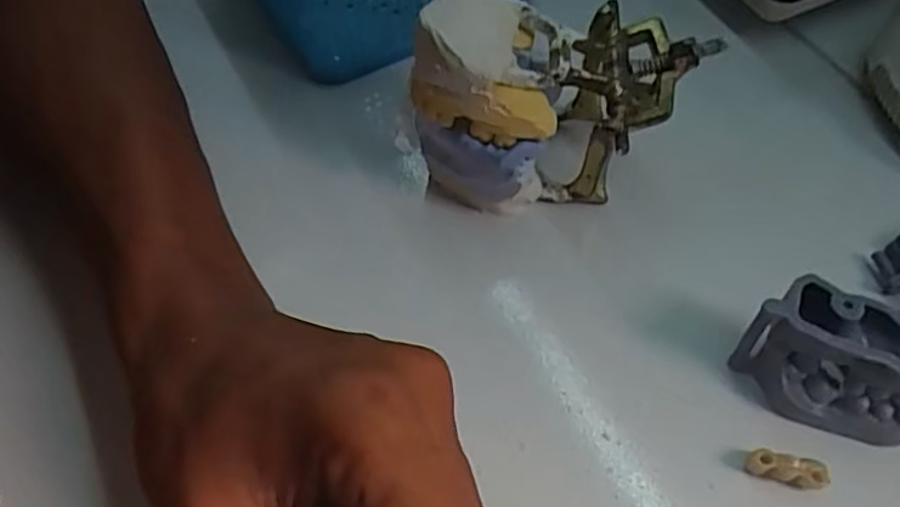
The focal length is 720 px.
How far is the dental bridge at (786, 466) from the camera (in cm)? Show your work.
Edge pixels: (743, 460), (830, 480)
Actual span ≈ 3.0 cm
Span in the image = √((830 - 743)² + (480 - 460)²) = 89 px
Distance = focal length · actual span / span in the image = 720 · 3.0 / 89 = 24.3 cm
